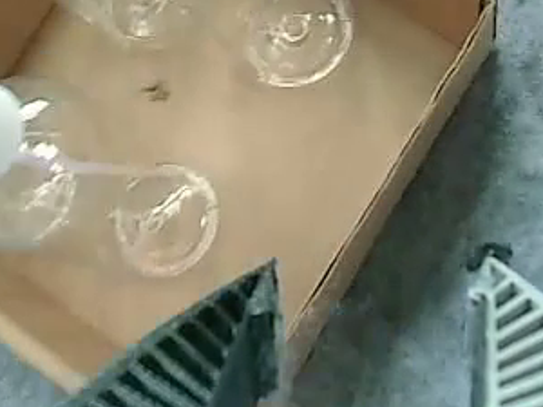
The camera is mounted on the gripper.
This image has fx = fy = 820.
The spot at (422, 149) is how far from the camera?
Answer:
~23.6 centimeters
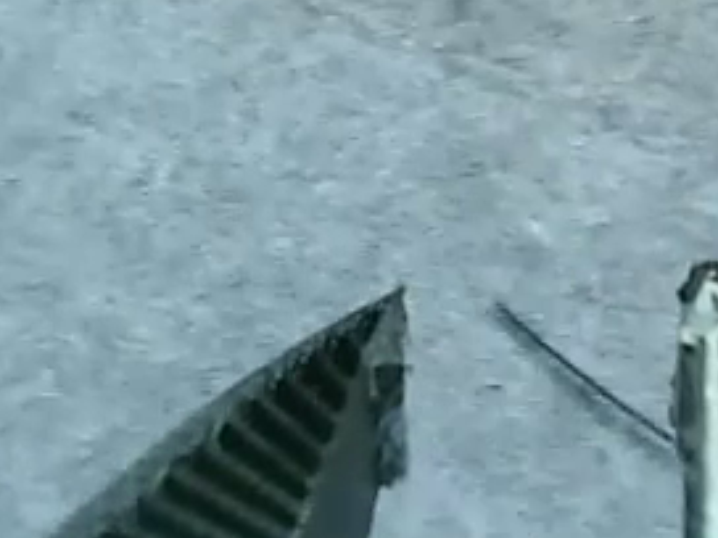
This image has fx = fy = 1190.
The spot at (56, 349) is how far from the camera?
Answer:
~27.2 centimeters
